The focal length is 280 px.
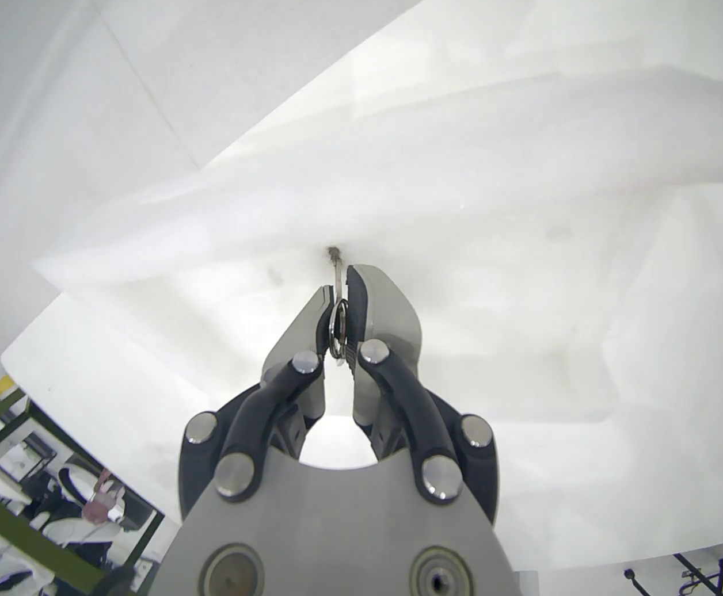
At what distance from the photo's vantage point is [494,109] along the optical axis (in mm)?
117

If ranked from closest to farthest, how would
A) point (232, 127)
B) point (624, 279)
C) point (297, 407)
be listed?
point (297, 407), point (624, 279), point (232, 127)

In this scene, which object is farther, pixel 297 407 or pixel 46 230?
pixel 46 230

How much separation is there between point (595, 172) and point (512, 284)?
66mm

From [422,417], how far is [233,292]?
0.173m

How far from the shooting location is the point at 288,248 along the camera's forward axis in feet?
0.553

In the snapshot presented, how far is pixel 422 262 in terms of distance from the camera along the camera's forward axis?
16.4 cm

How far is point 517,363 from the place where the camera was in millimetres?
193

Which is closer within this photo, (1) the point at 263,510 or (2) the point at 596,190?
(1) the point at 263,510

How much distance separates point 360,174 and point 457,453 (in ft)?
0.417

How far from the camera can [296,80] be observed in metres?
0.614

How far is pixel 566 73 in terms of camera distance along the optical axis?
105 mm

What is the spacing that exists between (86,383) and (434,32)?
507 mm

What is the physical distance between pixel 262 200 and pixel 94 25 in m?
1.063

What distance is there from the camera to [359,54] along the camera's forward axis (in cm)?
12.0

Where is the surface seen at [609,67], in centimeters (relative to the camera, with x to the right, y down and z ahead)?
(10.2, -9.4, 10.1)

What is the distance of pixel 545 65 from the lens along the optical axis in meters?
0.105

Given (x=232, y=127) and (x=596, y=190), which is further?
(x=232, y=127)

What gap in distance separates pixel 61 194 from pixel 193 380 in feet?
3.892

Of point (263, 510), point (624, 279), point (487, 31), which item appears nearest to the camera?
point (263, 510)

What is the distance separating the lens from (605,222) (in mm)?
136

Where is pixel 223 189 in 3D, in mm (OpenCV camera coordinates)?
(-87, -67, 161)

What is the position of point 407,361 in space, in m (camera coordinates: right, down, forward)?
(0.014, 0.021, 0.093)
